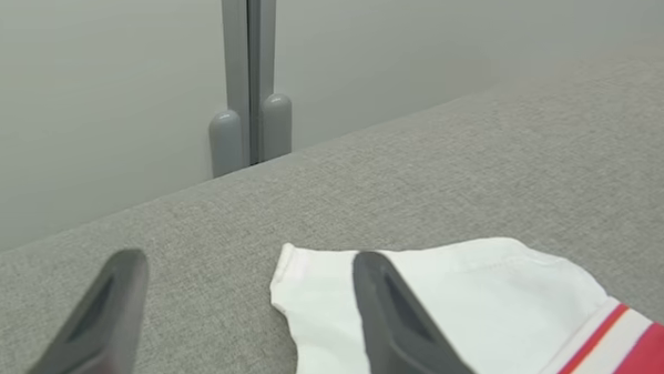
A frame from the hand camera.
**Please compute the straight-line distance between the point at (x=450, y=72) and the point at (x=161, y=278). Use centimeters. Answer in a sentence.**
Between the point at (x=450, y=72) and the point at (x=161, y=278), the distance is 63.6 centimeters.

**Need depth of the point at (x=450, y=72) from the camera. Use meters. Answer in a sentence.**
The distance from the camera to the point at (x=450, y=72) is 0.811 meters.

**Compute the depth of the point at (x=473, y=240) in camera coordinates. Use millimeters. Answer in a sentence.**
From the viewpoint of this photo, the point at (x=473, y=240) is 287 millimeters away.

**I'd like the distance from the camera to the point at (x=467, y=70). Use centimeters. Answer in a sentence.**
From the lens, the point at (x=467, y=70) is about 83.1 centimeters away.

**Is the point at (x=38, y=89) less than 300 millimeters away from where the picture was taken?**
no

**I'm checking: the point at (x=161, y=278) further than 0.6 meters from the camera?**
no

